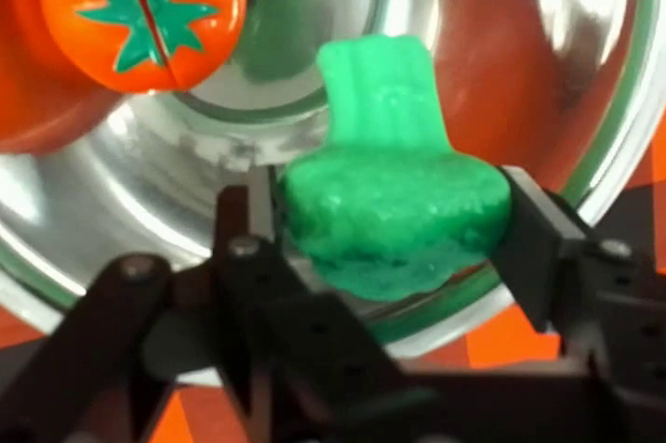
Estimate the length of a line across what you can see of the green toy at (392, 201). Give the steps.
True size ≈ 5.4 cm
Edges: (326, 93), (442, 283)
Apparent size = √((442 - 326)² + (283 - 93)²) = 223 px
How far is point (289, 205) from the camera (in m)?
0.150
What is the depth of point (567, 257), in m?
0.129
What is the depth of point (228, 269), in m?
0.119
